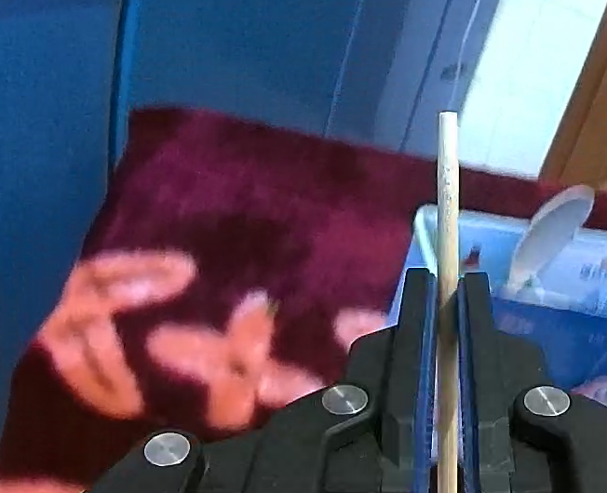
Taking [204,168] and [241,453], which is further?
[204,168]

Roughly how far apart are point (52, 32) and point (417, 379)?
0.50 metres

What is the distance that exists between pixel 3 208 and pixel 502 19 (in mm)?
1397

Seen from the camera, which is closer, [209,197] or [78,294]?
[78,294]

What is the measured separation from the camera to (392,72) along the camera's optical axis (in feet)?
3.65

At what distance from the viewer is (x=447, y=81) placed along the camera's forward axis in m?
1.40

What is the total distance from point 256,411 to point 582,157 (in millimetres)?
1438

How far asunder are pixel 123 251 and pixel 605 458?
1.093ft

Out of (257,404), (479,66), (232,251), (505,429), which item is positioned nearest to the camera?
(505,429)

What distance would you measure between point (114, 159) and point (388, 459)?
606 millimetres

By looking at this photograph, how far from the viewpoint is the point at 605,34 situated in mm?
1275

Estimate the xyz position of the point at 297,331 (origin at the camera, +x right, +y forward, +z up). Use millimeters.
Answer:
(-5, 342, -51)

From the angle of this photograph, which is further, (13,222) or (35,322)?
(35,322)

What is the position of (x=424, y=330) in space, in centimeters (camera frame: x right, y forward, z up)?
(2.2, 10.7, -1.6)

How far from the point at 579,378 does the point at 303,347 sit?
0.16 metres

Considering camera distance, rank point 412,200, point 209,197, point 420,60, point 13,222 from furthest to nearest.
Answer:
point 420,60 → point 13,222 → point 412,200 → point 209,197

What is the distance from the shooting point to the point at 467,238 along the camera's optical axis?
271 mm

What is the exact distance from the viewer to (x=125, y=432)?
0.868ft

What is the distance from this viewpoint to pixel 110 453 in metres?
0.25

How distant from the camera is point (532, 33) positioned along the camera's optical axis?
1.42 m

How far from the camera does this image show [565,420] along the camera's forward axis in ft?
0.25

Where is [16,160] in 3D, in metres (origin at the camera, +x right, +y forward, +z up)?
(-0.288, 0.515, 0.068)

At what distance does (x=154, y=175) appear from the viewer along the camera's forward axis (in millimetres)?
430
